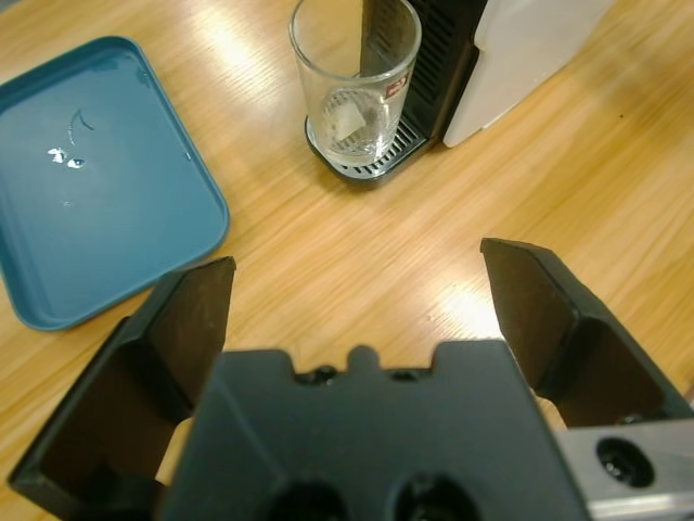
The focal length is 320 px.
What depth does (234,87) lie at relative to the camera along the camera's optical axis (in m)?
0.291

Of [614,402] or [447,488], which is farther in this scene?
[614,402]

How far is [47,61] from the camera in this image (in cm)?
27.1

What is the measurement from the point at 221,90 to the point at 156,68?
0.066 m

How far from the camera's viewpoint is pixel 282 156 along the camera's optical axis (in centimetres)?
27.7

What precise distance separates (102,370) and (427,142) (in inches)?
10.21

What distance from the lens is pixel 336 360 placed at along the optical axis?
0.240 meters

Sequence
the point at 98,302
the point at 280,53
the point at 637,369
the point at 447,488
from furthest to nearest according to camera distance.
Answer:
the point at 280,53
the point at 98,302
the point at 637,369
the point at 447,488

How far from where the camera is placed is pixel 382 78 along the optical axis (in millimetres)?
176

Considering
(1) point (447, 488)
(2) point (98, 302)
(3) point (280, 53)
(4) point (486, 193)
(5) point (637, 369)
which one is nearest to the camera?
(1) point (447, 488)

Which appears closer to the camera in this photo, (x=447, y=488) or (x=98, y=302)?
(x=447, y=488)

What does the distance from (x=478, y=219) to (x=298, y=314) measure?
16.8 centimetres

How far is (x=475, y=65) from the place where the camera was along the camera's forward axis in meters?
0.198

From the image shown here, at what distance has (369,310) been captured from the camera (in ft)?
0.820

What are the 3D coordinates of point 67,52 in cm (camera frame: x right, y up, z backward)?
(-25.4, 20.3, -27.4)

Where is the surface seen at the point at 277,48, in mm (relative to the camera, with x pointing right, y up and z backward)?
(-73, 220, -303)

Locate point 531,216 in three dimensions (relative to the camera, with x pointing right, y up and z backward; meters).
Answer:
(0.152, 0.055, -0.274)

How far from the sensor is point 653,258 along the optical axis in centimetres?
27.0

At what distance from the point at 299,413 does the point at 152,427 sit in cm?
5.3

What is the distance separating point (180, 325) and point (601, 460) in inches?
3.63

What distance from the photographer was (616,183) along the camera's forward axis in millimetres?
285

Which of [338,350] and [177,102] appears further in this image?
[177,102]

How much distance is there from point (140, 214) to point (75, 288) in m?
0.073
